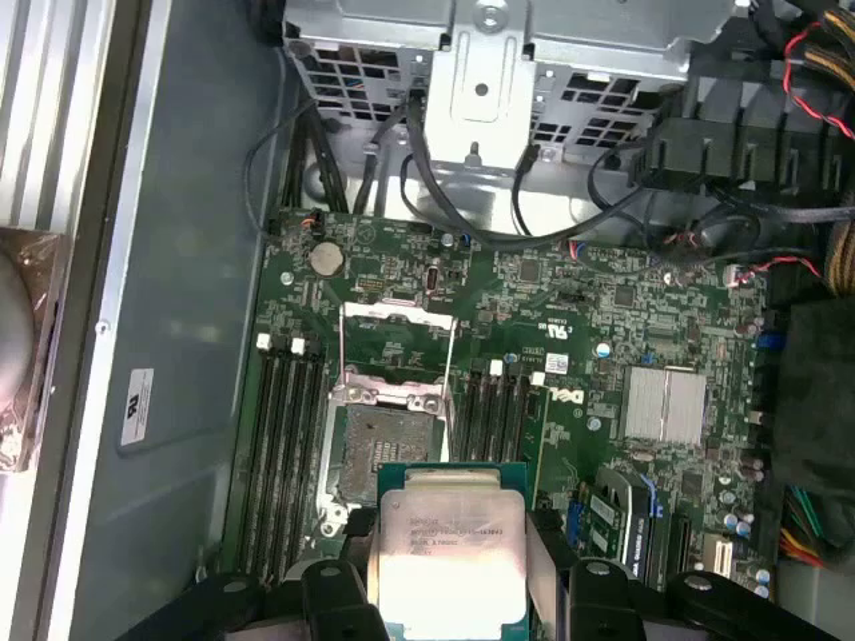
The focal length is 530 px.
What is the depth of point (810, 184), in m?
0.247
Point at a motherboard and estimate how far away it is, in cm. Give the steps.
Location: (601, 366)
Edge pixels: (243, 391), (762, 440)
Span in the image = √((762 - 243)² + (440 - 391)²) = 521 px
Physical span ≈ 30.7 cm
Distance from the camera = focal length · physical span / span in the image = 530 · 30.7 / 521 = 31.2 cm
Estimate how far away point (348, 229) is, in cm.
32.5
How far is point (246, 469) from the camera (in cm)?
31.4
